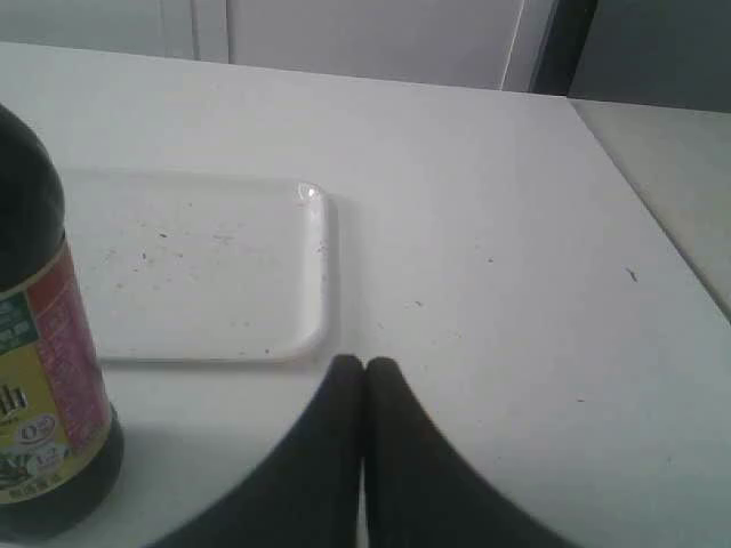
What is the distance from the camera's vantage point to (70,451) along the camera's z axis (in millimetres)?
209

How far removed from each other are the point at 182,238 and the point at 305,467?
0.352 metres

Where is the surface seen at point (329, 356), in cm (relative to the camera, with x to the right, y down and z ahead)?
(-2.0, 6.2, 32.9)

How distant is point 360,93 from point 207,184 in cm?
26.7

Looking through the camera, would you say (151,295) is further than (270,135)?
No

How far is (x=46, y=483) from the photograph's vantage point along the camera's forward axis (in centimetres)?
20.8

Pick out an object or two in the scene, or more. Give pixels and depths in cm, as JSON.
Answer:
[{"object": "tray", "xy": [206, 267], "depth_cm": 37.9}, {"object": "bottle", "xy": [47, 344], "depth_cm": 17.8}]

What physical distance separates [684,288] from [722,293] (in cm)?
2.9

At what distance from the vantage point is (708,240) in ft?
1.562

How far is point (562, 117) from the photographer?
25.89 inches

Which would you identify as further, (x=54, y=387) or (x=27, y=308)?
(x=54, y=387)

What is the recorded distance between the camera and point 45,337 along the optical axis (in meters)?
0.177

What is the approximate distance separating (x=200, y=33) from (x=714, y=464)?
1.088 m

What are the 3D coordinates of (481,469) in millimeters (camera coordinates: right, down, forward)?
(58, 108, 280)

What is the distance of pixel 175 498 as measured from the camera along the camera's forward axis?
25.4 centimetres

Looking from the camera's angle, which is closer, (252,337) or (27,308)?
(27,308)

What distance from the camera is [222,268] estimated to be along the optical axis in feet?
1.250

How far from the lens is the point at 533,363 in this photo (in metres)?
0.340
